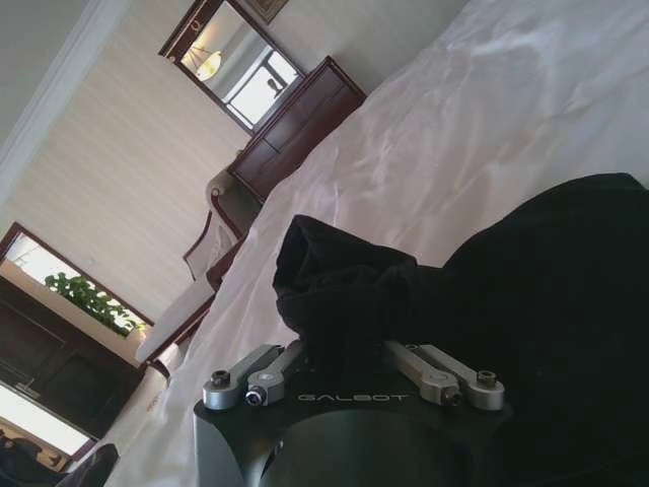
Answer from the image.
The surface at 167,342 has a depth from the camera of 356 cm.
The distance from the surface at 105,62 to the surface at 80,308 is 299 cm.
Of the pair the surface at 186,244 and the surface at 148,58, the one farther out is the surface at 186,244.
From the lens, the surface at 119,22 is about 317 cm away.
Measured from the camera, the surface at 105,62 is 330 cm away.
